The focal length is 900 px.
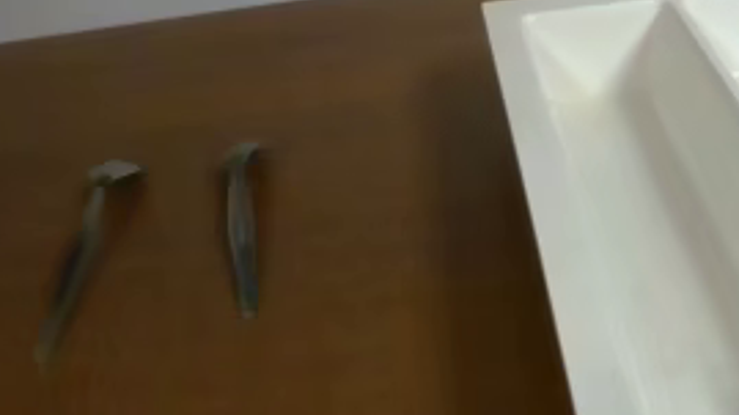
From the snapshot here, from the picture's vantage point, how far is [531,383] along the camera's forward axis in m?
0.32

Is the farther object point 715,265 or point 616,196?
point 616,196

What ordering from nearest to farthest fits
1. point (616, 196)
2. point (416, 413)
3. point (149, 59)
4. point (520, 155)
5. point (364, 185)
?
point (416, 413) → point (520, 155) → point (616, 196) → point (364, 185) → point (149, 59)

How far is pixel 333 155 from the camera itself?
0.46 meters

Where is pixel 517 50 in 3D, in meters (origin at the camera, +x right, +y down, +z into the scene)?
(0.070, -0.075, 0.417)

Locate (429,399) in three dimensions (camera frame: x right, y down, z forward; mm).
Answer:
(21, 66, 321)

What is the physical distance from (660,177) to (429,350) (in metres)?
0.14

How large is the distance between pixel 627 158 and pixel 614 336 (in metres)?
0.18

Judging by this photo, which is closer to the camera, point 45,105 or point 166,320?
point 166,320

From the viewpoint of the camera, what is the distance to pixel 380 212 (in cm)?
41.1

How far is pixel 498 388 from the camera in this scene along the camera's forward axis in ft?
1.05

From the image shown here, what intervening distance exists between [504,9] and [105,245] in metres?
0.23

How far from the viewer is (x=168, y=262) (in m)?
0.41

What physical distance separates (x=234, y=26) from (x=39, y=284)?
260 mm

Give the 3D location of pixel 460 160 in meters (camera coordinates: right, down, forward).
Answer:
(0.044, -0.023, 0.433)

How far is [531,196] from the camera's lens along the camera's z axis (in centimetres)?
32.2

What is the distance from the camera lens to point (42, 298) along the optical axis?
0.40 metres

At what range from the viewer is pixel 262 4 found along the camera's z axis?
0.63 meters

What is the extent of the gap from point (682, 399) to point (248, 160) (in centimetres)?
24.4

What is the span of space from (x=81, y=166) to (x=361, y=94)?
158mm

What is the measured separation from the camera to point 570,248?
0.30 metres

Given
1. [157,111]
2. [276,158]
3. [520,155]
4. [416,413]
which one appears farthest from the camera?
[157,111]

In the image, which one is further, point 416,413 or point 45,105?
point 45,105
